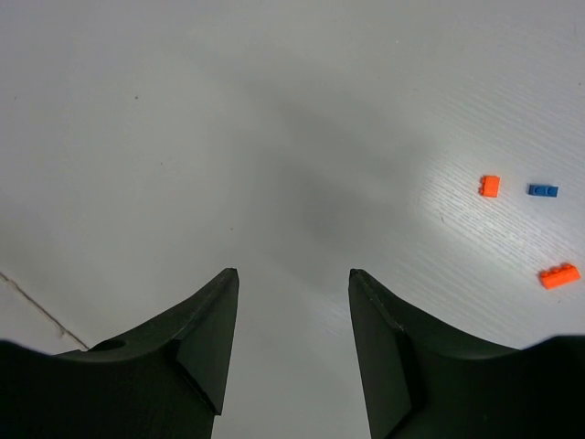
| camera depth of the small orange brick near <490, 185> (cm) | 27.3 |
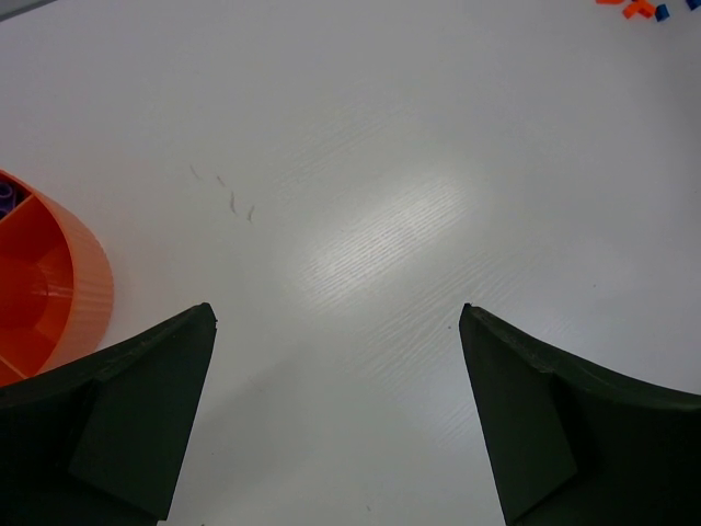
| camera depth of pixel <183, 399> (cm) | 12.4 |
